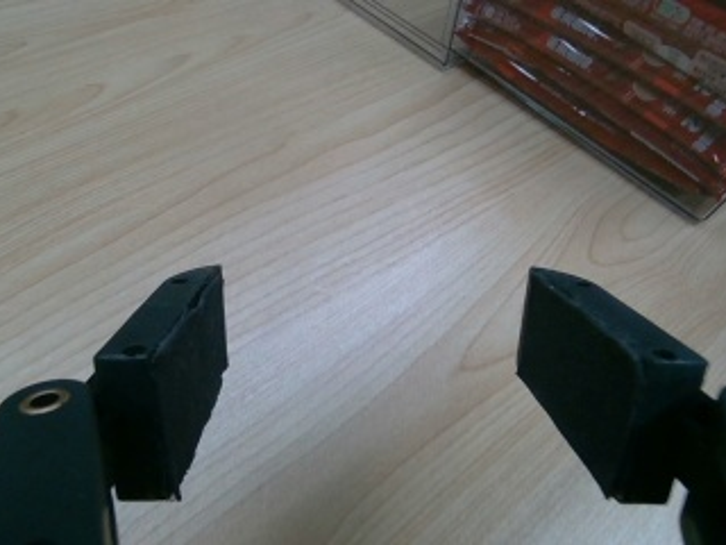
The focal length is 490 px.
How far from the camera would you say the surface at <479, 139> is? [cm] 24.1 centimetres
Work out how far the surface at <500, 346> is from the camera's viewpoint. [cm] 17.3 centimetres
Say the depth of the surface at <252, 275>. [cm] 18.1 centimetres
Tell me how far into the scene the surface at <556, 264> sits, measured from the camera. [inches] 7.8 inches
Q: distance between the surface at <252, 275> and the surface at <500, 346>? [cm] 9.2 centimetres
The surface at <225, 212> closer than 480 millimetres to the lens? yes
